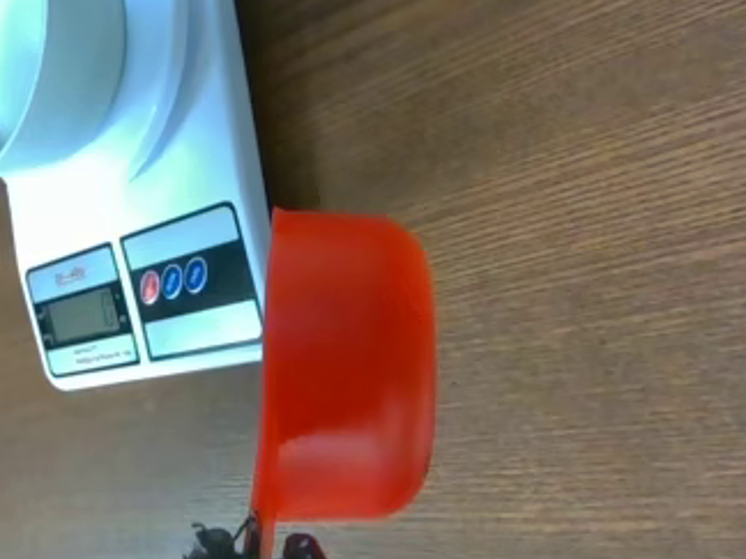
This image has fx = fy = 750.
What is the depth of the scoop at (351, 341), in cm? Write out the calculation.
Physical size ≈ 4.3 cm
Endpoints: (339, 519), (360, 216)
Apparent size = sqrt((360 - 339)^2 + (519 - 216)^2) = 304 px
Depth = focal length * physical size / apparent size = 750 * 4.3 / 304 = 10.6 cm
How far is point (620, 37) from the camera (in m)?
0.218
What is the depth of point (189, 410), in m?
0.336
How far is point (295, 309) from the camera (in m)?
0.099
